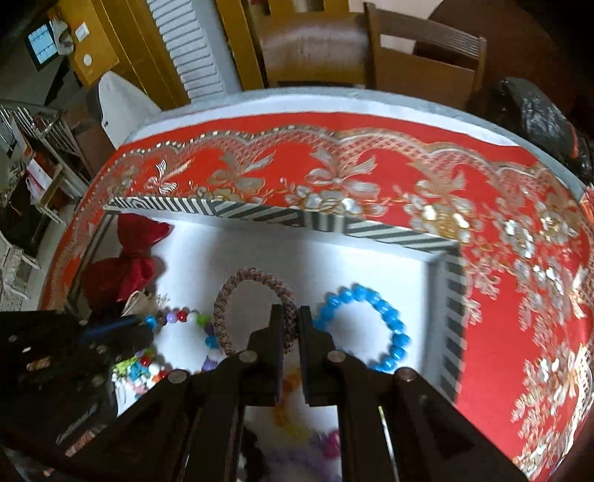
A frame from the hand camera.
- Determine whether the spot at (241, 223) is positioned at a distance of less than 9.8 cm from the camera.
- no
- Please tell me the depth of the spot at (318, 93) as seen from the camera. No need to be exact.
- 0.28 m
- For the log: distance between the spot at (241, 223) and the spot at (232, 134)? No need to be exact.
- 0.16 m
